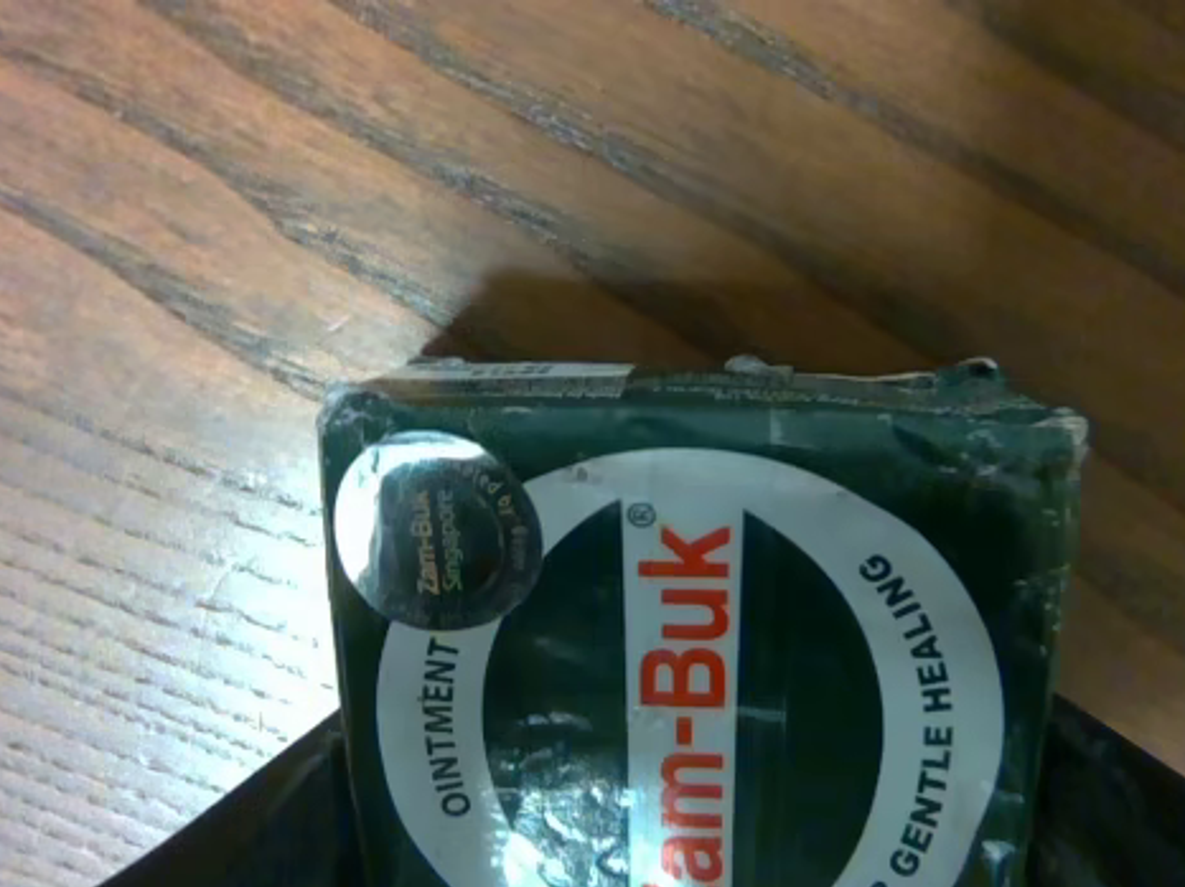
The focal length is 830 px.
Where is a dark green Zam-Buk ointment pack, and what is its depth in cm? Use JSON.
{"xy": [700, 580], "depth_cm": 6.6}
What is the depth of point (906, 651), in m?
0.07
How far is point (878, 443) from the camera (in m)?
0.06
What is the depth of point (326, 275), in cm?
8.7
